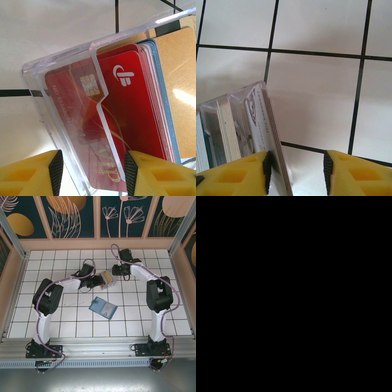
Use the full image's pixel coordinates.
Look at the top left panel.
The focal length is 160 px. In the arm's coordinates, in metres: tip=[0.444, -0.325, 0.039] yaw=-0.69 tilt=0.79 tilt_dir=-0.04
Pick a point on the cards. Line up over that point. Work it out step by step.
Cards: pixel (136, 106)
Where the gripper would land: (89, 155)
Offset right in the image ≈ 0.005 m
Offset up in the image ≈ 0.031 m
Image right, in the arm's axes = (cos(yaw), sin(yaw)) = (cos(-0.69), sin(-0.69)) = (0.771, -0.637)
Image up, in the arm's axes = (-sin(yaw), cos(yaw)) = (0.637, 0.771)
Move = offset right × image right + offset up × image up = 0.005 × (0.771, -0.637) + 0.031 × (0.637, 0.771) = (0.024, 0.021) m
Goal = tip + move = (0.444, -0.325) + (0.024, 0.021) = (0.468, -0.304) m
Distance to move = √(0.024² + 0.021²) = 0.032 m
Lined up to begin with (within 0.02 m)? 0.032 ≥ 0.02, so no
